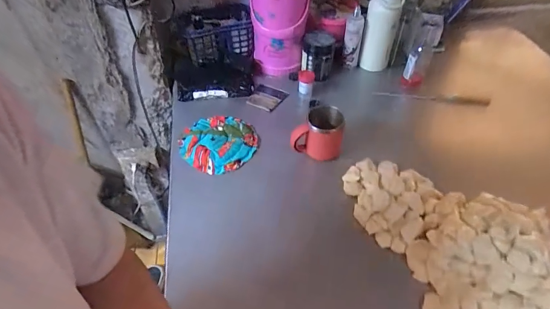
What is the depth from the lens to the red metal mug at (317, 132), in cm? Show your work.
Edges: (317, 105), (317, 160)
True span across the view ≈ 12.4 cm
Span in pixels = 160 − 105 = 55 px
Focal length ≈ 350 px
Distance = focal length × true span / span in pixels = 350 × 12.4 / 55 = 78.9 cm
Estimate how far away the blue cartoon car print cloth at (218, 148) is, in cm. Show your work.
Edges: (178, 145), (258, 145)
True span across the view ≈ 19.3 cm
Span in pixels = 258 − 178 = 80 px
Distance = focal length × true span / span in pixels = 350 × 19.3 / 80 = 84.4 cm
